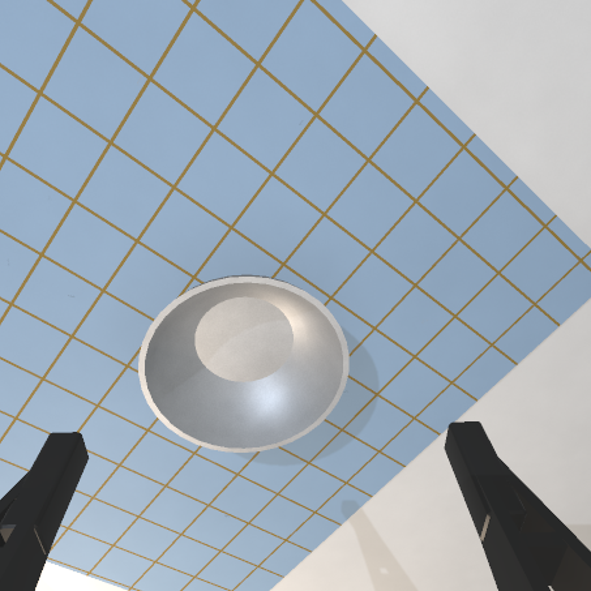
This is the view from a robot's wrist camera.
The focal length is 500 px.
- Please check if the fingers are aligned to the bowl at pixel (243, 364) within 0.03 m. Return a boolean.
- false
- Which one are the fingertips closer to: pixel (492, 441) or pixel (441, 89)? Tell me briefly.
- Pixel (441, 89) — that one's closer.
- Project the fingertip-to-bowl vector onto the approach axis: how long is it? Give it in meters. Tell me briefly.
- Approx. 0.135 m.
